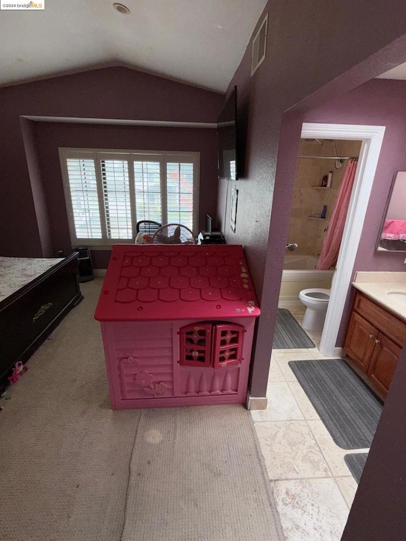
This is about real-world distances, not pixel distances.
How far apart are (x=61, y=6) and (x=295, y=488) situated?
366cm

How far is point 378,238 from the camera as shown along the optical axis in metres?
2.21

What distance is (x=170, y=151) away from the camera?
3.84 m

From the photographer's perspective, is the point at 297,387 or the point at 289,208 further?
the point at 297,387

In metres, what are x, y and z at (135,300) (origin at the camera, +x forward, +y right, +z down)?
(1.74, -0.46, 0.21)

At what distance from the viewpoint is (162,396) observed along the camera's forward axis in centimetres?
192

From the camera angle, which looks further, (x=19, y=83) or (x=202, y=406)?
(x=19, y=83)

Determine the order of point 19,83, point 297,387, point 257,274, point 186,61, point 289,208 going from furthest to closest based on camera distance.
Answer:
point 19,83 → point 186,61 → point 297,387 → point 257,274 → point 289,208

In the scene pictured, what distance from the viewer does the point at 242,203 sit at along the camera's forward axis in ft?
7.32

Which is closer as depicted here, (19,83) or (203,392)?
(203,392)

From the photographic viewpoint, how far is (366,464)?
0.71m

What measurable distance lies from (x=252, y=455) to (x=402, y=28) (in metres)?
2.05

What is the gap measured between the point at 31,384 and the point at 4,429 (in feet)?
1.34

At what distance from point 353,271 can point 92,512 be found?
249cm

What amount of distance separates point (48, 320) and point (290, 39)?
3048 mm

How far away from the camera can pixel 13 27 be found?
6.95ft

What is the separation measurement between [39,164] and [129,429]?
3798mm

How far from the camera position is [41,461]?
158 centimetres

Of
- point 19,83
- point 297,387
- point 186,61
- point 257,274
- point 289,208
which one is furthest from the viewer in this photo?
point 19,83

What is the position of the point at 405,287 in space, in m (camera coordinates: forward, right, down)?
(2.24, 1.78, 0.15)

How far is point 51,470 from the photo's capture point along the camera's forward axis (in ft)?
5.03

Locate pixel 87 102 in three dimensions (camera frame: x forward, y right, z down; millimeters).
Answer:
(3234, -1468, -2132)

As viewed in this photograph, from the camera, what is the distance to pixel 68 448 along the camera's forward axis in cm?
166
